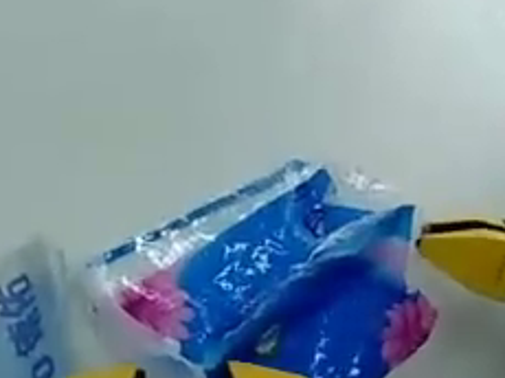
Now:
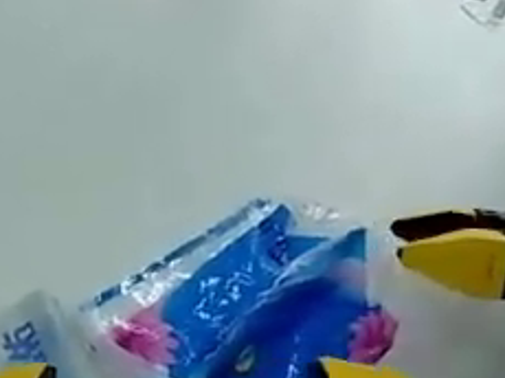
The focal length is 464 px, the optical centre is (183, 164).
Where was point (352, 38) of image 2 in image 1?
[401, 9]
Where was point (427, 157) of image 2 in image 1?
[472, 140]
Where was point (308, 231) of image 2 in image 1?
[348, 202]
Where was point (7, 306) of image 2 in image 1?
[3, 254]
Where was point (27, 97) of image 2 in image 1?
[52, 31]
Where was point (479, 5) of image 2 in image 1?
out of view
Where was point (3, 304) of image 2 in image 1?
out of view
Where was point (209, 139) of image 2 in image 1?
[247, 92]
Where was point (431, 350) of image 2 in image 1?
[464, 348]
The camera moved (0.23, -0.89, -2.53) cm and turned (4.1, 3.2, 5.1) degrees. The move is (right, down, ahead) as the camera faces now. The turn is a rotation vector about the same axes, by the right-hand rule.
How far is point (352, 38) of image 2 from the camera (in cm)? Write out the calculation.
Same point in image 1: (401, 9)
Lens distortion: too large to triangulate
Depth ≈ 45.8 cm
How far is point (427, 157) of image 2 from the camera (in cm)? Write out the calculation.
Same point in image 1: (472, 140)
Lens distortion: too large to triangulate
Depth ≈ 34.9 cm
